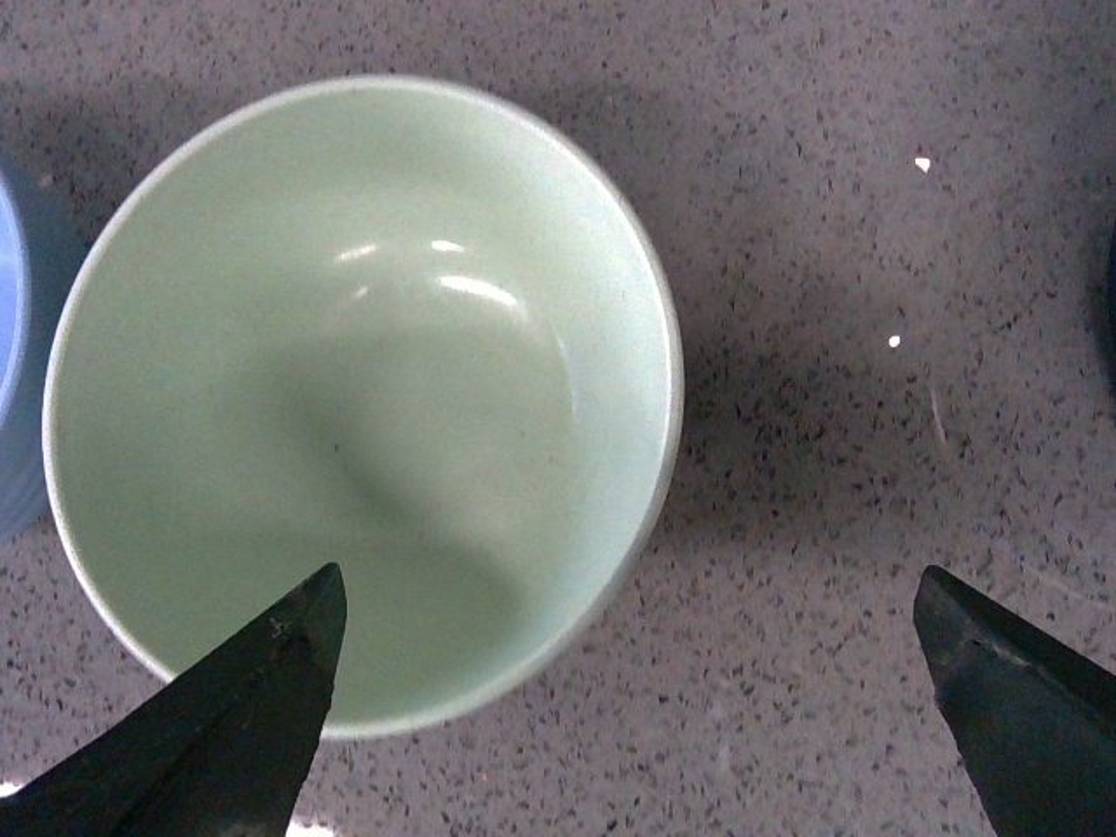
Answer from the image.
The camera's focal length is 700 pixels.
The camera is 0.180 m above the countertop.
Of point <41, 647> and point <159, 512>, point <41, 647> is lower.
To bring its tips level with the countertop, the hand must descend 0.078 m.
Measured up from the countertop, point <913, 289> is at 0.000 m.
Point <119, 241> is 0.055 m above the countertop.
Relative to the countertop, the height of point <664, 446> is 0.053 m.
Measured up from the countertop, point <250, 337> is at 0.021 m.
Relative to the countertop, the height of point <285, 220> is 0.034 m.
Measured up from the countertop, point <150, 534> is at 0.041 m.
